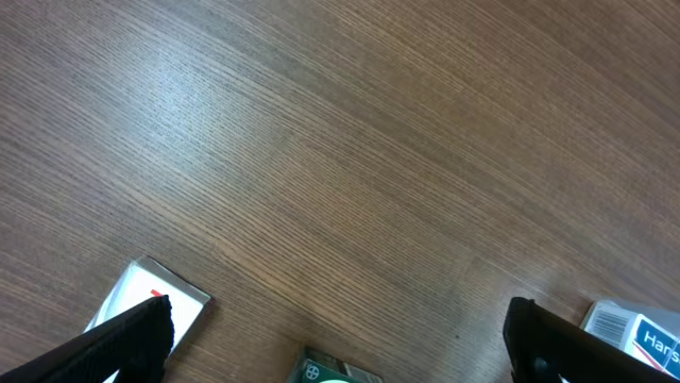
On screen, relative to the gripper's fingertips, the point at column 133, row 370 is lower.
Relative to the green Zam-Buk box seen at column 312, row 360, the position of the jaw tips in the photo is higher.
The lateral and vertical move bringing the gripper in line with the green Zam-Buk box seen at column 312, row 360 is 0.7 inches left and 4.8 inches down.
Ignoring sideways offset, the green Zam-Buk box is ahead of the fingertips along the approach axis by 3.2 inches.
